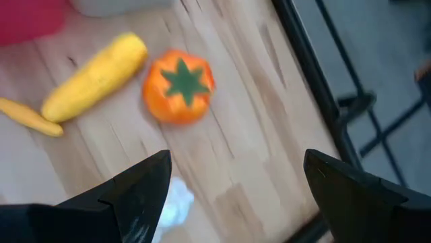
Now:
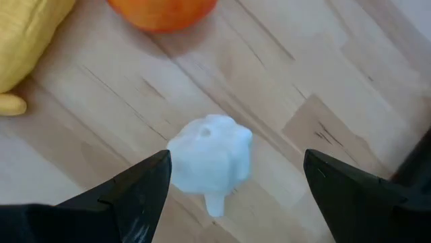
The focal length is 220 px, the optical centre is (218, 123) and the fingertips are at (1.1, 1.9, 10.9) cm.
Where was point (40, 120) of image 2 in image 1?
[64, 143]
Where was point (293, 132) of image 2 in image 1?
[220, 206]
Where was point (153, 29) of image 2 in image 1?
[161, 119]
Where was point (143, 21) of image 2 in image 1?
[158, 116]
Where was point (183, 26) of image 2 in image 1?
[178, 124]
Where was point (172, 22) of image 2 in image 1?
[173, 122]
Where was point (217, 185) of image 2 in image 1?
[165, 222]
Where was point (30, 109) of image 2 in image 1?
[63, 135]
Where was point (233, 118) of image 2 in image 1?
[185, 183]
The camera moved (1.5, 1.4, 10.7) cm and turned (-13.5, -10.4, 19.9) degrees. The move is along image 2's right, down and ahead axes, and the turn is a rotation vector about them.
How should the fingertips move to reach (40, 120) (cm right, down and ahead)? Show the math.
In image 1: (64, 143)
Lens distortion: small
Without the rotation = (64, 143) rotated by (13.5, 10.4, -19.9) degrees = (124, 132)
Parallax in x = 124 - 40 = 84 px
Pixels from centre = 124 - 218 = -94 px
Depth = (focal length * move right - pixels from centre * move ahead) / parallax = (220 * 1.5 - (-94) * 10.7) / 84 = (330 - (-1005.8)) / 84 = 1335.8 / 84 = 15.9 cm
Right of the camera: about -13.0 cm
Down from the camera: about -0.2 cm
From the fingertips = (right, down, depth) - fingertips = (-13.0, -0.2, 15.9) - (1.1, 1.9, 10.9) = (-14.1, -2.1, 5.0) cm
Between the fingers? no
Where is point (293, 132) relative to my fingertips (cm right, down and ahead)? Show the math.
In image 1: (220, 206)
Lens distortion: small
Without the rotation = (220, 206) rotated by (13.5, 10.4, -19.9) degrees = (277, 141)
Parallax in x = 277 - 293 = -16 px
Pixels from centre = 277 - 218 = 59 px
Depth = (focal length * move right - pixels from centre * move ahead) / parallax = (220 * 1.5 - 59 * 10.7) / (-16) = (330 - 631.3) / (-16) = -301.3 / (-16) = 18.8 cm
Right of the camera = (x - centre x) * depth / focal length = (293 - 218) * 18.8 / 220 = 6.4 cm
Down from the camera = (y - centre y) * depth / focal length = (132 - 123) * 18.8 / 220 = 0.8 cm
From the fingertips = (right, down, depth) - fingertips = (6.4, 0.8, 18.8) - (1.1, 1.9, 10.9) = (5.3, -1.1, 7.9) cm
Between the fingers? no
